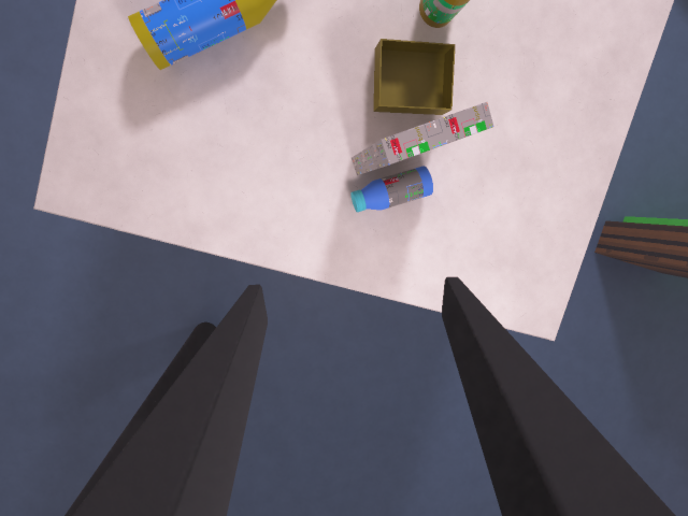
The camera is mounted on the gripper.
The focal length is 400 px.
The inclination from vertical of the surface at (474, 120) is 90°.
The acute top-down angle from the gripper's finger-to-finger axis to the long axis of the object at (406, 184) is 14°.
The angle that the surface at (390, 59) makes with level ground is 0°.
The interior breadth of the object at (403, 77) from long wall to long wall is 8 cm.
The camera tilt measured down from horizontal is 78°.
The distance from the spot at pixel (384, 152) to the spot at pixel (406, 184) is 16 cm.
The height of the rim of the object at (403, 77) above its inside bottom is 3 cm.
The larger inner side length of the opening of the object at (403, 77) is 10 cm.
